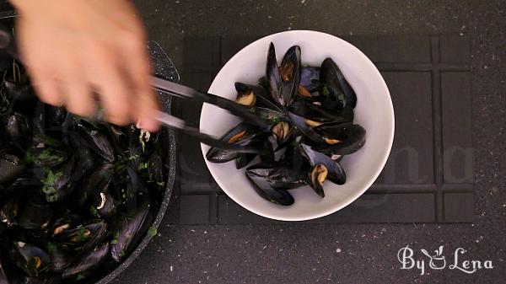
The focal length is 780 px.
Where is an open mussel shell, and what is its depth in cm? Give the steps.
Pixel: (130, 230)
Opposite edges: (113, 259), (148, 200)
Apparent span = sqrt((148 - 113)**2 + (259 - 200)**2) = 69 px
Physical span ~ 7.0 cm
Depth = focal length * physical span / apparent span = 780 * 7.0 / 69 = 79.1 cm
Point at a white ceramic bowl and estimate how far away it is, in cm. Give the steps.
Pixel: (365, 116)
Opposite edges: (249, 209), (357, 49)
Apparent span = sqrt((357 - 249)**2 + (209 - 49)**2) = 193 px
Physical span ~ 19.8 cm
Depth = focal length * physical span / apparent span = 780 * 19.8 / 193 = 80.0 cm
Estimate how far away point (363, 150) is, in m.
0.797
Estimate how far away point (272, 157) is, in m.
0.806
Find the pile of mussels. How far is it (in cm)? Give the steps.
Pixel: (295, 127)
Opposite edges: (263, 196), (327, 58)
Apparent span = sqrt((327 - 263)**2 + (196 - 58)**2) = 152 px
Physical span ~ 15.6 cm
Depth = focal length * physical span / apparent span = 780 * 15.6 / 152 = 80.1 cm
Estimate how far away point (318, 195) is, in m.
0.801
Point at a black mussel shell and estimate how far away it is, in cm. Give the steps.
Pixel: (319, 111)
Opposite edges: (289, 105), (352, 119)
Apparent span = sqrt((352 - 289)**2 + (119 - 105)**2) = 65 px
Physical span ~ 6.6 cm
Depth = focal length * physical span / apparent span = 780 * 6.6 / 65 = 79.2 cm
